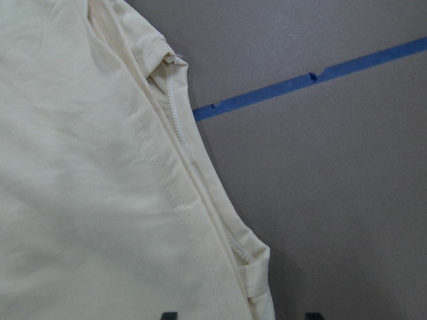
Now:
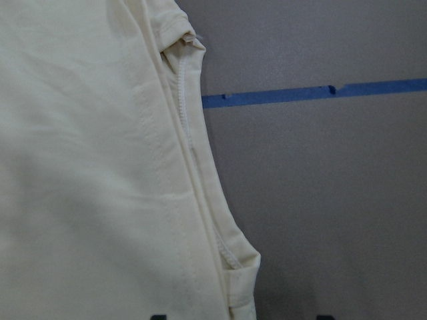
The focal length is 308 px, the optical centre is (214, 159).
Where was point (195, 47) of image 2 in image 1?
[177, 65]
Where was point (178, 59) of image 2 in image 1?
[165, 79]
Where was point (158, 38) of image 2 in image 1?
[142, 64]
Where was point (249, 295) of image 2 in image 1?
[264, 284]
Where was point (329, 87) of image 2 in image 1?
[310, 74]
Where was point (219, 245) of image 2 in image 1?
[232, 244]
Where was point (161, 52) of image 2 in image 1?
[148, 77]
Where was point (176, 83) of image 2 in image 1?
[167, 102]
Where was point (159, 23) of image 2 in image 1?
[141, 50]
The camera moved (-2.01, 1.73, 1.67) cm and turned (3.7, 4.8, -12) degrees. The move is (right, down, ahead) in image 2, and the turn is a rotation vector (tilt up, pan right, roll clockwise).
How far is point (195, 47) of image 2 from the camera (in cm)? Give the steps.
Match in image 1: (177, 65)
Lens distortion: small
Without the rotation = (177, 65) rotated by (-3.7, -4.8, 12) degrees = (170, 77)
Parallax in y = 77 - 47 = 30 px
Pixels from centre = 77 - 159 = -82 px
Depth = (focal length × move down - pixels from centre × move ahead) / parallax = (308 × 1.73 - (-82) × 1.67) / 30 = (532.84 - (-136.94)) / 30 = 669.78 / 30 = 22.3 cm
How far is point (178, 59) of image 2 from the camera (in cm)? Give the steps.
Match in image 1: (165, 79)
Lens distortion: small
Without the rotation = (165, 79) rotated by (-3.7, -4.8, 12) degrees = (155, 88)
Parallax in y = 88 - 59 = 29 px
Pixels from centre = 88 - 159 = -71 px
Depth = (focal length × move down - pixels from centre × move ahead) / parallax = (308 × 1.73 - (-71) × 1.67) / 29 = (532.84 - (-118.57)) / 29 = 651.41 / 29 = 22.5 cm
